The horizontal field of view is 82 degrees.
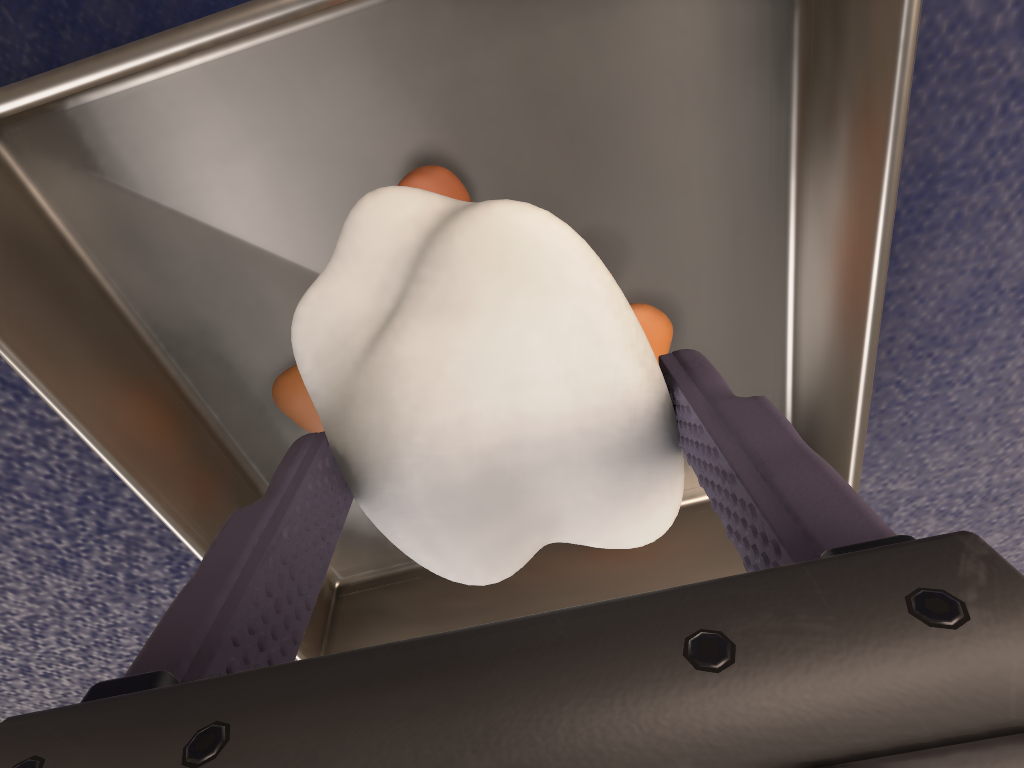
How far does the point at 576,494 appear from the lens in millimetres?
146

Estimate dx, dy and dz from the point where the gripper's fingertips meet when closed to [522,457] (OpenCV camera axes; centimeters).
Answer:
(0.6, 0.6, -1.7)

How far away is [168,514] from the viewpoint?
200mm

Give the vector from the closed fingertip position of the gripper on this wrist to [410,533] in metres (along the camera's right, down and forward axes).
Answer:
(-0.023, 0.028, 0.001)

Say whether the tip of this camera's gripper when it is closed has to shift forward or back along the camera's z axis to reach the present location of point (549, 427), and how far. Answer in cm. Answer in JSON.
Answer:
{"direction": "back", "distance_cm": 2.4}

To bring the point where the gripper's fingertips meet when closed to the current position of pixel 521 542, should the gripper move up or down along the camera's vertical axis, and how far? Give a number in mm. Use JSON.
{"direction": "down", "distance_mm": 32}

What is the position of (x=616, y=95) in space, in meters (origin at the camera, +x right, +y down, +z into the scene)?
(0.031, -0.085, 0.173)

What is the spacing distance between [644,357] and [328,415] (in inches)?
2.87

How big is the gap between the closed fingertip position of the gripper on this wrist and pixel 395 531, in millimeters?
39

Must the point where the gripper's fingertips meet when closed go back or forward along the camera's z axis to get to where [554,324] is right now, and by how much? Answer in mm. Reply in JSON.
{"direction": "back", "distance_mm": 44}

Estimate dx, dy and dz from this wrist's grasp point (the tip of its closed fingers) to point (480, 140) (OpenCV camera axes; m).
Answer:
(-0.006, -0.084, 0.026)

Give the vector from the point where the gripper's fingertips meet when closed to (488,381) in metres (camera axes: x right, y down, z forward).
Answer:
(-0.002, -0.011, -0.033)

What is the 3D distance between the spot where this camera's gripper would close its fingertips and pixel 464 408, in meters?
0.03

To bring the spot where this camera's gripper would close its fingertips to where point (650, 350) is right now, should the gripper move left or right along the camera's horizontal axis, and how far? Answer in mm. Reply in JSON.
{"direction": "right", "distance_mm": 31}

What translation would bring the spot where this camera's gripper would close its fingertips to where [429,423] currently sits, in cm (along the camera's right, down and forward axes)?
(-1.5, -0.2, -2.6)

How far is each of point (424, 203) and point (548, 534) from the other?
3.75 inches

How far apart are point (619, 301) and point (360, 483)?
7.8 centimetres

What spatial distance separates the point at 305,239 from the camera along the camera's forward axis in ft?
0.63

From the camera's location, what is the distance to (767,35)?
167mm

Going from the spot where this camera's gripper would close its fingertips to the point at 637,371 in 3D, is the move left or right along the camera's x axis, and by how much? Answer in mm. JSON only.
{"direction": "right", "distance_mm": 29}
